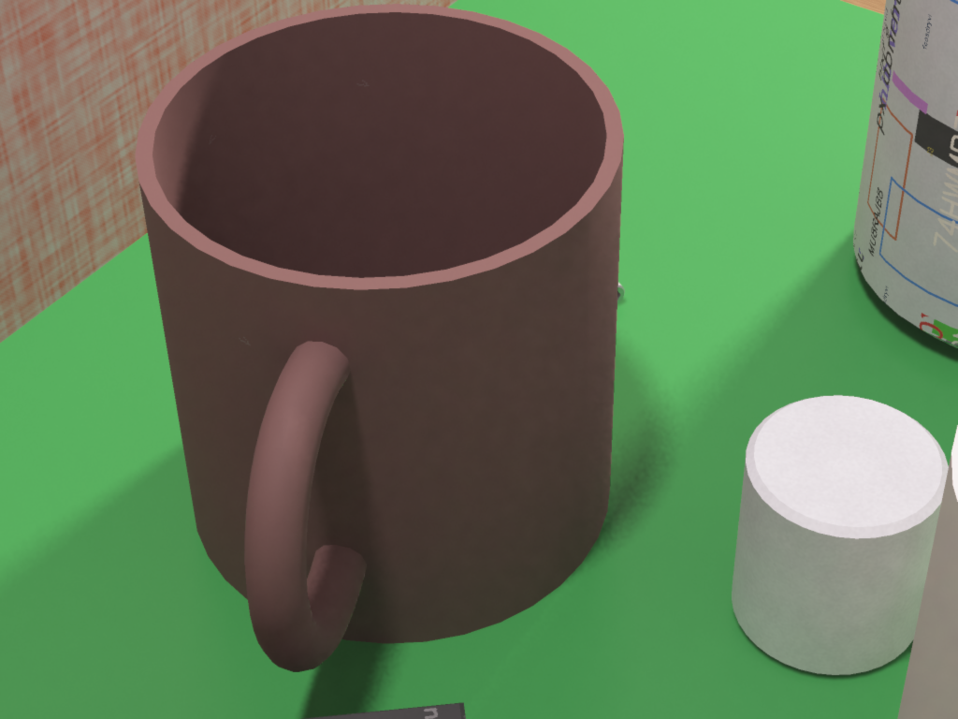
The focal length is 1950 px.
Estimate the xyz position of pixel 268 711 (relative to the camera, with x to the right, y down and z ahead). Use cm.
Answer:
(-3.9, 6.5, 35.9)

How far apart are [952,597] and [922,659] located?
2.0 cm

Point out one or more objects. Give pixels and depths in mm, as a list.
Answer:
- cylinder (835, 533): 337 mm

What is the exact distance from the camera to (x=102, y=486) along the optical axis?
40.3 centimetres

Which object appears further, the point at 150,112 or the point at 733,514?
the point at 733,514

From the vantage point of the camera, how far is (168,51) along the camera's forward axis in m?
0.45

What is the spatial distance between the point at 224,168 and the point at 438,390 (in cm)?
7.8

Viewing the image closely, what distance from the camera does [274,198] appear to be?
1.289 ft

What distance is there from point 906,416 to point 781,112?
0.523ft

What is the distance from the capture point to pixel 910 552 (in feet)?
1.13

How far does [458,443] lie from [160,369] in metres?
0.11

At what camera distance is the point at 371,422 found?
331mm

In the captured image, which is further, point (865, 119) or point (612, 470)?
point (865, 119)

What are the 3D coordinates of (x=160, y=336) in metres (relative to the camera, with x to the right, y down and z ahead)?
(-0.072, -0.005, 0.438)

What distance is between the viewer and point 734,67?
0.51 meters

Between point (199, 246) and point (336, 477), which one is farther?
point (336, 477)

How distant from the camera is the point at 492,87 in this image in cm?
37.8

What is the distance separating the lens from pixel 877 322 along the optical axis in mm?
437
